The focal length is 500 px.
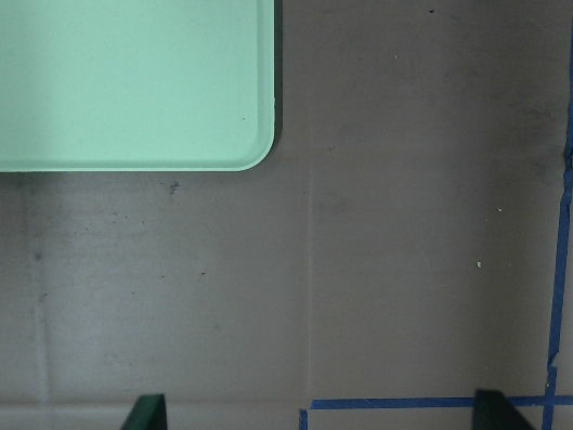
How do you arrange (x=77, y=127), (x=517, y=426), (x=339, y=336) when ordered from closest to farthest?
(x=517, y=426), (x=77, y=127), (x=339, y=336)

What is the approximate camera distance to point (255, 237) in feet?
1.481

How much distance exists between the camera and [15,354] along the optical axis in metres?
0.458

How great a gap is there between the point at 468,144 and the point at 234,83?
8.32 inches

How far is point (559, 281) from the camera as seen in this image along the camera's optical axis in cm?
46.7

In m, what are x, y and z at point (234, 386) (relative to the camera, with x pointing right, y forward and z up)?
(-0.049, 0.470, -0.161)

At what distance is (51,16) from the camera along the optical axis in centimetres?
41.6

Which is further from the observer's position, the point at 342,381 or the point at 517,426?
the point at 342,381

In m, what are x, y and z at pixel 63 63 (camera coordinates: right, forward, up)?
(-0.188, 0.422, 0.128)

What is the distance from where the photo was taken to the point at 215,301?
458mm

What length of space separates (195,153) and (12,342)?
244 mm

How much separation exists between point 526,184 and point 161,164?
32.5cm

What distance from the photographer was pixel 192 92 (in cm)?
43.2

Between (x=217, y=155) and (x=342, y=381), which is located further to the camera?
(x=342, y=381)

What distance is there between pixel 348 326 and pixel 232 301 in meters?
0.110

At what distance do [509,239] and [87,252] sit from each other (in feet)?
1.253

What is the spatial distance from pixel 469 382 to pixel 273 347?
0.624ft

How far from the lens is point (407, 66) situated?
436mm

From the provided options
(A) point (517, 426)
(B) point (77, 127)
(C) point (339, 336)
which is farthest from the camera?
(C) point (339, 336)

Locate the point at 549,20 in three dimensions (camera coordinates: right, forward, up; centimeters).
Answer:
(22.5, 43.5, 16.7)

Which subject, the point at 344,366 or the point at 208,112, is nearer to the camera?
the point at 208,112

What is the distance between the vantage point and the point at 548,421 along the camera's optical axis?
0.486 meters

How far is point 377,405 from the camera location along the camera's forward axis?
0.478 meters
